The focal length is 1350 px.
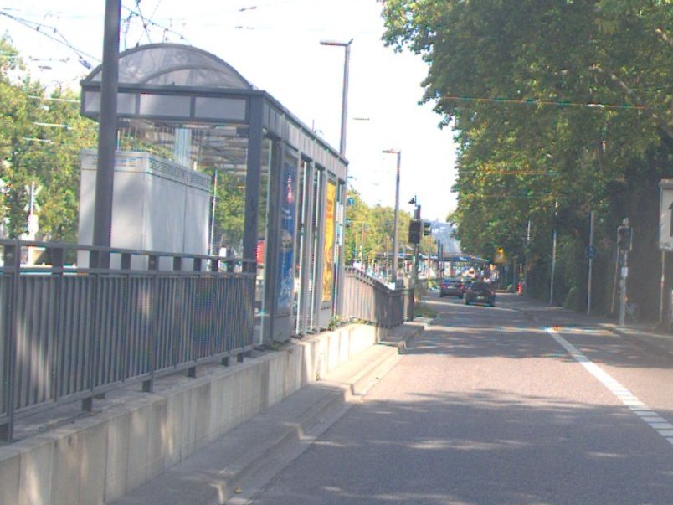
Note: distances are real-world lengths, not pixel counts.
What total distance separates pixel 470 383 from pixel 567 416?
425 centimetres

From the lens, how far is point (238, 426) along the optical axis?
11.9 m

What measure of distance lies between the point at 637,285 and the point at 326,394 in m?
36.9

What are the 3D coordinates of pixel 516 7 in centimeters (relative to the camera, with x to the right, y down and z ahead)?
(496, -646, 3724)

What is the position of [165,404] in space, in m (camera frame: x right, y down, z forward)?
(-1.16, 0.99, 9.48)

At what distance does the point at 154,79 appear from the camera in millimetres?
14002

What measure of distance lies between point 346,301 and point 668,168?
27276 millimetres

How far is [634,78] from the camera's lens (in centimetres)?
4570

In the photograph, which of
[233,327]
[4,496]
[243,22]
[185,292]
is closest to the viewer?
[4,496]

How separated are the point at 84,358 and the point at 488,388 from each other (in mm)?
10305

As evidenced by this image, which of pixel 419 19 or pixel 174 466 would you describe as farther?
pixel 419 19

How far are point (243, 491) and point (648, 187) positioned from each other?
130 feet

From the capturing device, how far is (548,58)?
4213 centimetres

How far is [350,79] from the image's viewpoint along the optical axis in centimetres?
2307

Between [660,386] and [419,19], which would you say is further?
[419,19]

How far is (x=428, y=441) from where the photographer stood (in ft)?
39.4

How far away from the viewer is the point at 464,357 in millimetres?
24153

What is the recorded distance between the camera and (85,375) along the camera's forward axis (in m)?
8.13

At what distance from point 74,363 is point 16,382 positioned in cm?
100

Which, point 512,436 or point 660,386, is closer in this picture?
point 512,436

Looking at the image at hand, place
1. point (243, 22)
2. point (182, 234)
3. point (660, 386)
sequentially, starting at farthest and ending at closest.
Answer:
point (243, 22) → point (660, 386) → point (182, 234)

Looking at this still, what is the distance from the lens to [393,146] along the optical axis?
3744 cm

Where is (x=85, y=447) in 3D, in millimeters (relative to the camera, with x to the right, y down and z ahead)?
(-1359, 1019, 7642)
